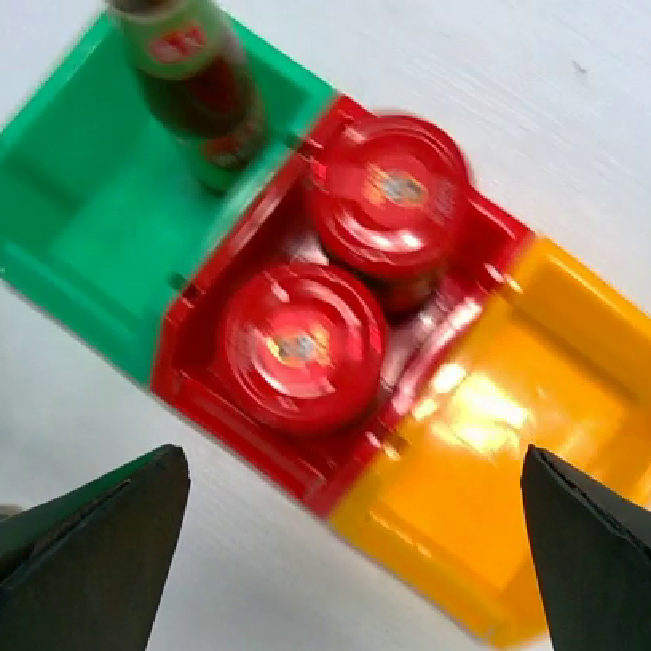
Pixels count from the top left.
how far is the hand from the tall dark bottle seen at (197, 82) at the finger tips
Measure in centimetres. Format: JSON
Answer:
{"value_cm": 19.6}
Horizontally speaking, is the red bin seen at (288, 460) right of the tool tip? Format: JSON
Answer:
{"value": false}
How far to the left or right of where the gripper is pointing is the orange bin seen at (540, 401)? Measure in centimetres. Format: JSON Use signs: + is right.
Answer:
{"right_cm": 10.0}
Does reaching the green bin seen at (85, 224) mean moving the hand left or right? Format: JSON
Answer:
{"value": "left"}
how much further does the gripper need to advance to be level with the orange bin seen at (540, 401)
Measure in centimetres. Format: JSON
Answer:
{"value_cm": 15.0}
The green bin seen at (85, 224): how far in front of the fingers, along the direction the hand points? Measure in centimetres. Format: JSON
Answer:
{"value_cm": 23.4}
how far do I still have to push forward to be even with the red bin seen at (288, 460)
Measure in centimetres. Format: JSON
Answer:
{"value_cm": 9.6}
